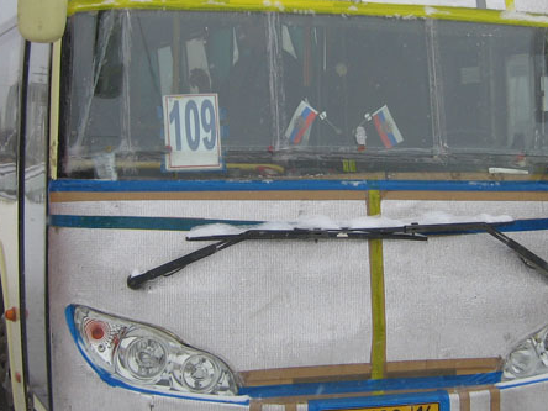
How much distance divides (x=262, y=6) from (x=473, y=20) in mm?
1037

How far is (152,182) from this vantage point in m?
5.11

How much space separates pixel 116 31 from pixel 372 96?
45.6 inches

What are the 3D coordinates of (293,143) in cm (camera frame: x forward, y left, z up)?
(528, -8, 27)

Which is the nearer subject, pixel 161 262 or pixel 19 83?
pixel 161 262

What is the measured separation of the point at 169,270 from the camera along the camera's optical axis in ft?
16.6

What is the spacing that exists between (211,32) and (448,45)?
1119mm

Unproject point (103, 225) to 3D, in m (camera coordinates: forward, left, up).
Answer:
(5.06, 0.70, -0.08)

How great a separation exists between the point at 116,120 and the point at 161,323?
871 mm

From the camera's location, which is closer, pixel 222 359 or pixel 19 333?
pixel 222 359

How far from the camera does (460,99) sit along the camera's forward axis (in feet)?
18.2

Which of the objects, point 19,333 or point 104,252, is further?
point 19,333

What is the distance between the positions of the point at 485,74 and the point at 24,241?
231cm

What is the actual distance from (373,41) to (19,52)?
190 cm

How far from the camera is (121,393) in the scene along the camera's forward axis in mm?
5046

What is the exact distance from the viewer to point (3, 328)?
6939 millimetres

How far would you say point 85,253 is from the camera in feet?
16.7

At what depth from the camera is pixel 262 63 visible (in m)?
5.29

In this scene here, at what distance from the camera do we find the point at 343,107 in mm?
5381

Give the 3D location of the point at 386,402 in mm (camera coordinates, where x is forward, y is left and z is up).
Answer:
(5244, -478, -833)

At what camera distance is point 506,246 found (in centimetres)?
550
